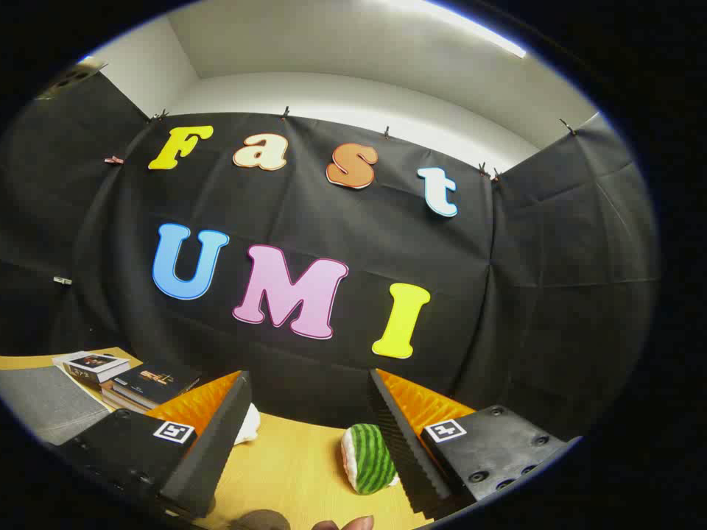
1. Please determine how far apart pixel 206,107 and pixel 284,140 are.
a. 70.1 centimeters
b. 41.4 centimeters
a
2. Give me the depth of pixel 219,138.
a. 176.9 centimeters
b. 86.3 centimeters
b
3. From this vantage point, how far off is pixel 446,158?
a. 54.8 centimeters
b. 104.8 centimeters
b
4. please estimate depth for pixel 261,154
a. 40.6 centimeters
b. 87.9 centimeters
b
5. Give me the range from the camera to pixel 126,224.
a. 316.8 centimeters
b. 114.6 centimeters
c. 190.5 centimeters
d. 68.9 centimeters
d
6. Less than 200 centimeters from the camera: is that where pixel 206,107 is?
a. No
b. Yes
b
